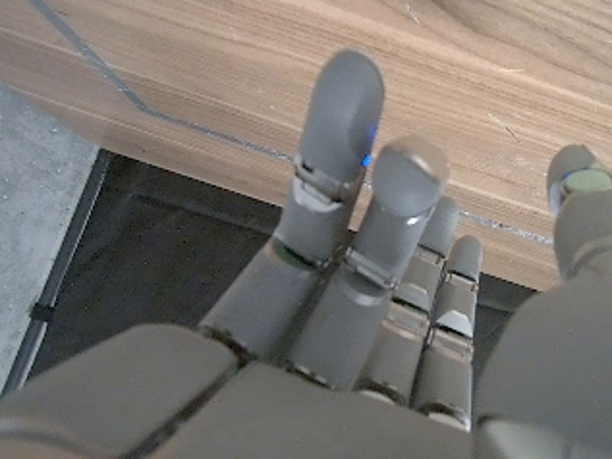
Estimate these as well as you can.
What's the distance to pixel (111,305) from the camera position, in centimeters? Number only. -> 80.1
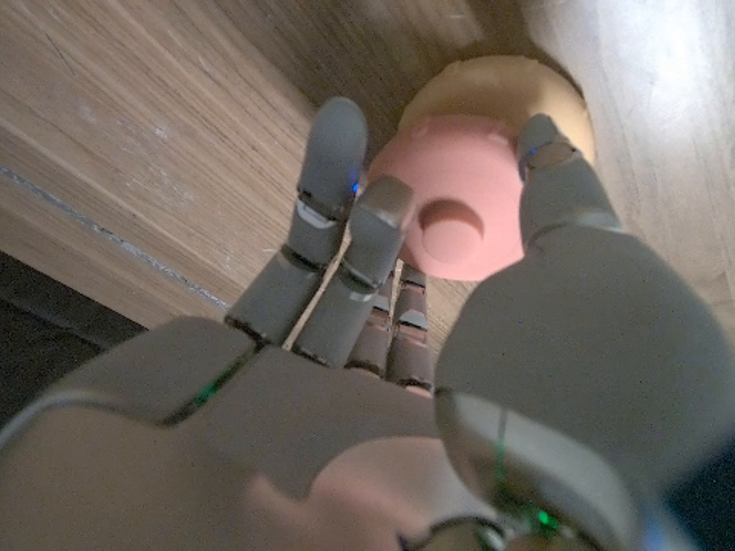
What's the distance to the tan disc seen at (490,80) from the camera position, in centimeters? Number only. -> 13.0
